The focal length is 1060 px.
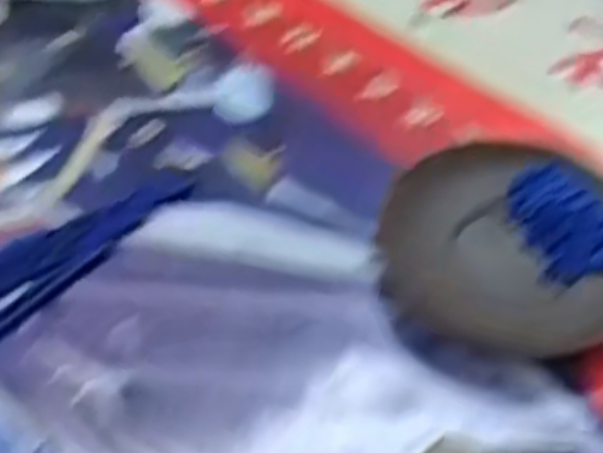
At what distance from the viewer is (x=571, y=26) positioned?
1.877 ft

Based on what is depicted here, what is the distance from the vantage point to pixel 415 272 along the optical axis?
0.448 m

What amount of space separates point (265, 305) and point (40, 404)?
9.6cm

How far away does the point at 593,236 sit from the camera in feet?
1.470

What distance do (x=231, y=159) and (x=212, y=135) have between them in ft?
0.059

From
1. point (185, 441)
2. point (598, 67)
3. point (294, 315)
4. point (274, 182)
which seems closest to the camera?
point (185, 441)

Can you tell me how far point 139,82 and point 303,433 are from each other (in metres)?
0.213

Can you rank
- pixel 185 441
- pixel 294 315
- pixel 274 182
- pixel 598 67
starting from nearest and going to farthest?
pixel 185 441
pixel 294 315
pixel 274 182
pixel 598 67

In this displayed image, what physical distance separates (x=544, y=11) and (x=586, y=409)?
25.6 centimetres

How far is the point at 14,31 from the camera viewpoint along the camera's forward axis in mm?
565

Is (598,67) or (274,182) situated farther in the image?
(598,67)

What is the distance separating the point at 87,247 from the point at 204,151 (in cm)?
7.5

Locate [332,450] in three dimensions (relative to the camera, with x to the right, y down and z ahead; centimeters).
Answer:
(1.1, 8.2, 39.2)

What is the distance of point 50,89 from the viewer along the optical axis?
1.697 ft

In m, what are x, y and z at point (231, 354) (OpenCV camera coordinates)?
(-0.028, 0.051, 0.421)

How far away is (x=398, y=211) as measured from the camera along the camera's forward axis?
0.468m

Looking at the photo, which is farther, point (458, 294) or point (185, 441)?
point (458, 294)

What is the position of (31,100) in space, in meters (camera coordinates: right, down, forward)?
(-0.129, -0.060, 0.506)

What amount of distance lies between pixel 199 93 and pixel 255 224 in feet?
0.290

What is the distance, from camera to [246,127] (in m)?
0.510

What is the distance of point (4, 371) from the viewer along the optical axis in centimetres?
41.2

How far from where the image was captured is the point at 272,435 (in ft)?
1.303

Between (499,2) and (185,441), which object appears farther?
(499,2)
